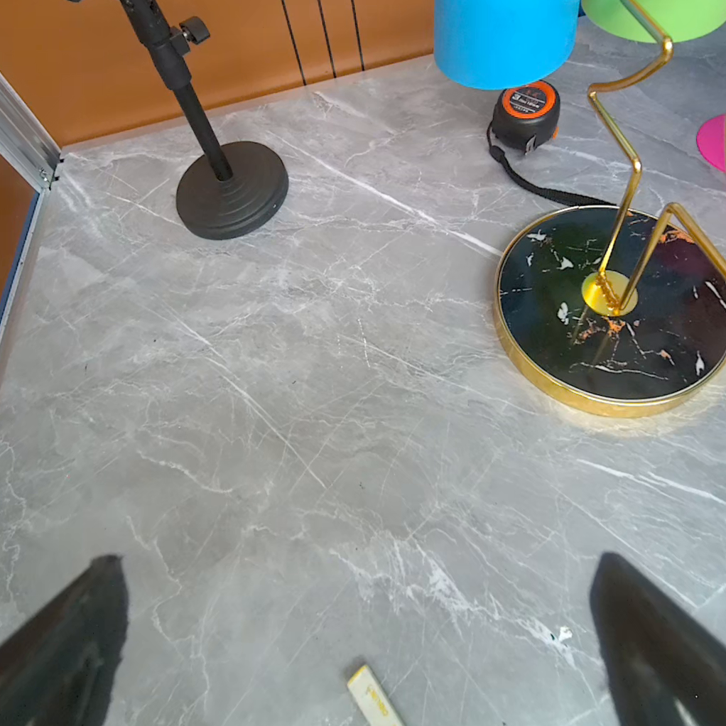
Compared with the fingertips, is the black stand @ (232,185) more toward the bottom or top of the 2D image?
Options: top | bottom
top
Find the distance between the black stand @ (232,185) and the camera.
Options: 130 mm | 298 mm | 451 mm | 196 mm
451 mm
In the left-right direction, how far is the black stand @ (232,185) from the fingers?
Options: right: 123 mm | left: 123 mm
left: 123 mm
